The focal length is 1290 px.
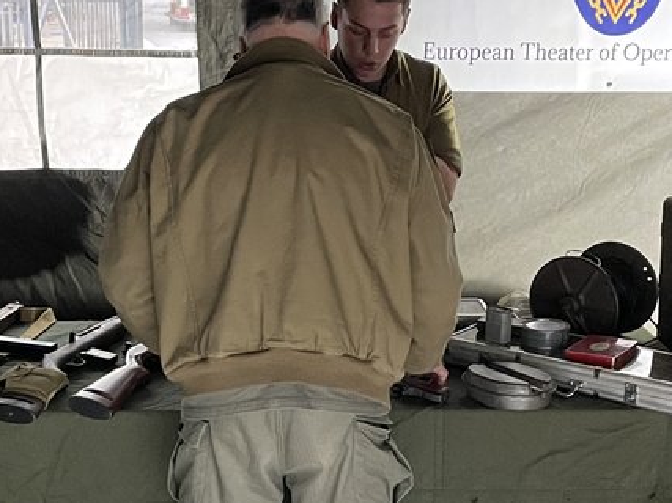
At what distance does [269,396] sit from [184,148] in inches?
17.3

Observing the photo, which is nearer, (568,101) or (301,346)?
(301,346)

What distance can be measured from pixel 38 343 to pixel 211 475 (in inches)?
34.3

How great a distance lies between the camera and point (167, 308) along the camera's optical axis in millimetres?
2147

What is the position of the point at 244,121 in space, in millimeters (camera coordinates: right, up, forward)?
(-149, 208, 2094)

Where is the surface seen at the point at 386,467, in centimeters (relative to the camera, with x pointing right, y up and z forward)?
(9, -38, 227)

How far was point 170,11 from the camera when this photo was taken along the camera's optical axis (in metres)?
3.74

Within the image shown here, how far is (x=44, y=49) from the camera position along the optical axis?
146 inches

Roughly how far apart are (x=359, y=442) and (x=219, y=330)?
1.06 feet

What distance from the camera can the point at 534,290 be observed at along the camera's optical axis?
9.94 feet

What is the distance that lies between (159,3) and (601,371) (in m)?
1.80

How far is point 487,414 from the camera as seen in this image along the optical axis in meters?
2.52

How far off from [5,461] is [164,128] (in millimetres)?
778

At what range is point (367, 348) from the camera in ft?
7.07

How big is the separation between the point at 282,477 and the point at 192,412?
0.63 ft

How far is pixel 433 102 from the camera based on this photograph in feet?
10.8

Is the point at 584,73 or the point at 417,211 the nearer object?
the point at 417,211

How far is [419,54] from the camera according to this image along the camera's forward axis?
154 inches

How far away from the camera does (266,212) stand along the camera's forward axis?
6.86 feet

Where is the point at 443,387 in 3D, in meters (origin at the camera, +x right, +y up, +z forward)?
(0.21, -0.27, 2.56)
